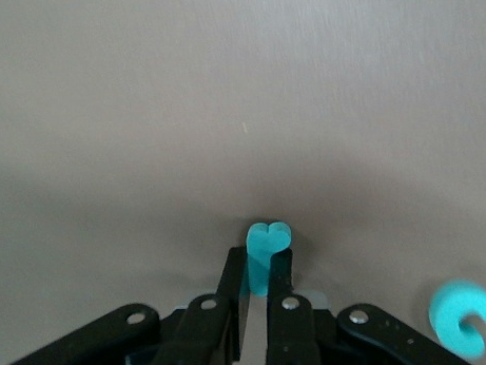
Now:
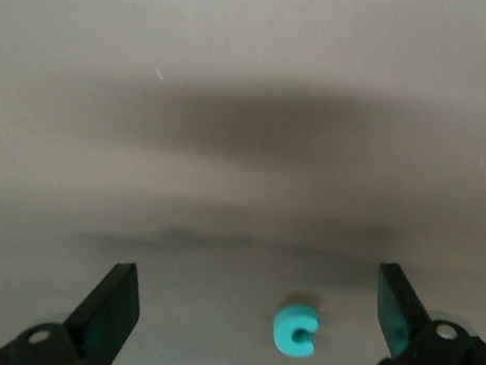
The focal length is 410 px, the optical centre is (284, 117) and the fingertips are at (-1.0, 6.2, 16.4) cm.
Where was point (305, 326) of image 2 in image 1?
[477, 308]
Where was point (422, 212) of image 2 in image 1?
out of view
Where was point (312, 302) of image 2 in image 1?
[476, 276]
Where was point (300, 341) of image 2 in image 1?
[469, 332]
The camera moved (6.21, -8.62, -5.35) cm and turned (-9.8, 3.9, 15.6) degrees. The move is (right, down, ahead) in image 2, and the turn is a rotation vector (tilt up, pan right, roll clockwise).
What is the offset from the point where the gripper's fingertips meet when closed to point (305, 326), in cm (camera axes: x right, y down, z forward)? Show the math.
In image 1: (477, 308)
Lens distortion: small
With the camera's turn undone = (477, 308) rotated by (9.8, -3.9, -15.6) degrees = (467, 175)
Disparity in x = 467 − 305 = 162 px
Pixels from centre = 467 − 284 = 183 px
Depth = (focal length × move right − pixels from centre × move ahead) ÷ disparity = (410 × 6.21 − 183 × (-5.35)) ÷ 162 = (2546.1 − (-979.05)) ÷ 162 = 3525.15 ÷ 162 = 21.8 cm
Right of the camera = (x − centre x) × depth ÷ focal length = (305 − 284) × 21.8 ÷ 410 = 1.1 cm
Down from the camera = (y − centre y) × depth ÷ focal length = (326 − 117) × 21.8 ÷ 410 = 11.1 cm
Offset = (right, down, depth) − fingertips = (1.1, 11.1, 21.8) − (-1.0, 6.2, 16.4) = (2.1, 4.9, 5.4) cm
Would closing now pinch that exact spot? no
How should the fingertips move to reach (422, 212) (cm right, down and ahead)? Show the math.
In image 1: out of view, so can't triangulate
Depth by eye ≈ 20.6 cm
Right of the camera = (x − centre x) × depth ÷ focal length = (422 − 284) × 20.6 ÷ 410 = 6.9 cm
Down from the camera = (y − centre y) × depth ÷ focal length = (212 − 117) × 20.6 ÷ 410 = 4.8 cm
Offset = (right, down, depth) − fingertips = (6.9, 4.8, 20.6) − (-1.0, 6.2, 16.4) = (7.9, -1.4, 4.2) cm
Would closing now pinch that exact spot? no
